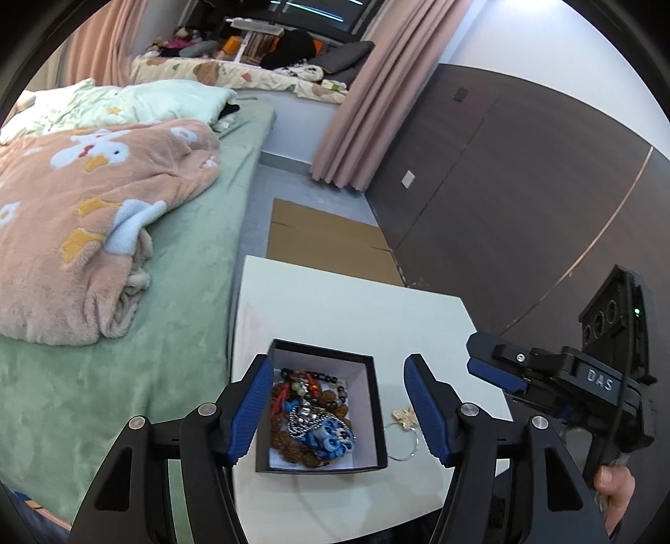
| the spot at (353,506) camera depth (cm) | 19 |
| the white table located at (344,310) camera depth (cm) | 36 |
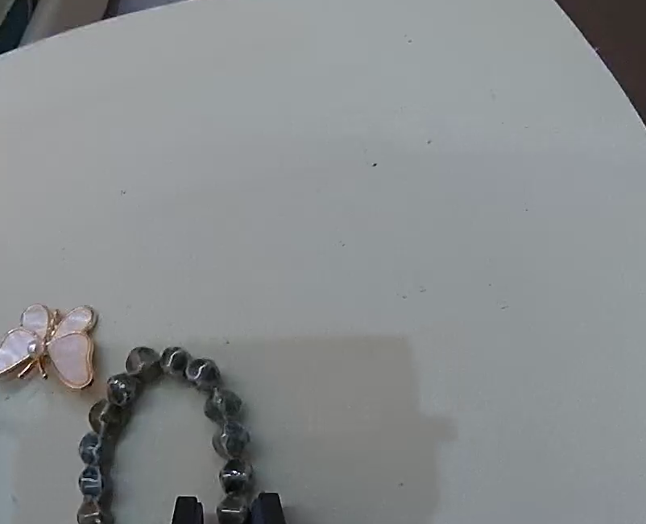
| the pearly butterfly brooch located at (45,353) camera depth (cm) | 13 |
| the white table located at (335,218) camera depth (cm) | 15 |
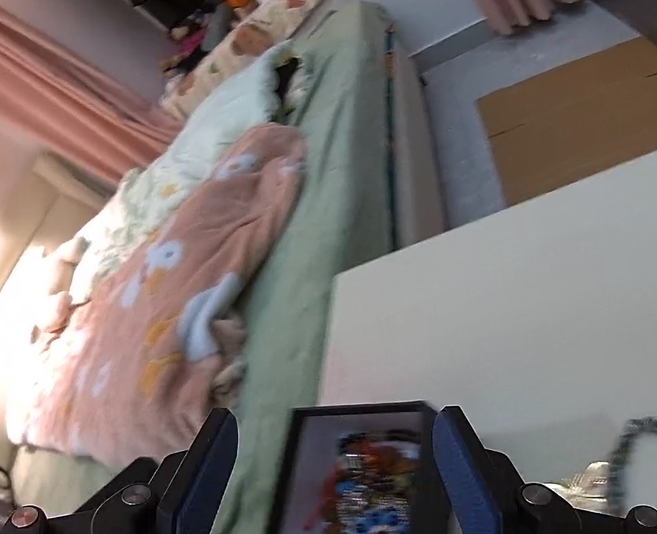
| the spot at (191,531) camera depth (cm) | 7 |
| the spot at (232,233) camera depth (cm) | 59 |
